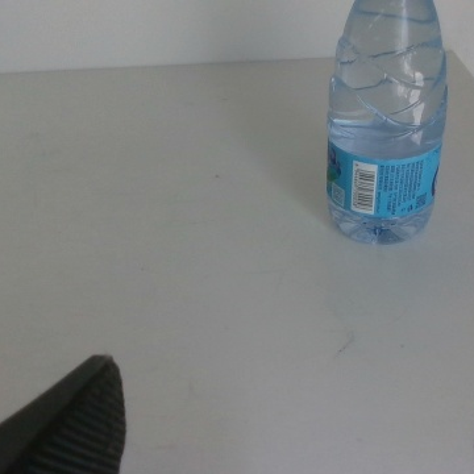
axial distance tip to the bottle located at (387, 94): 215 millimeters
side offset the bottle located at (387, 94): 52 millimeters to the right
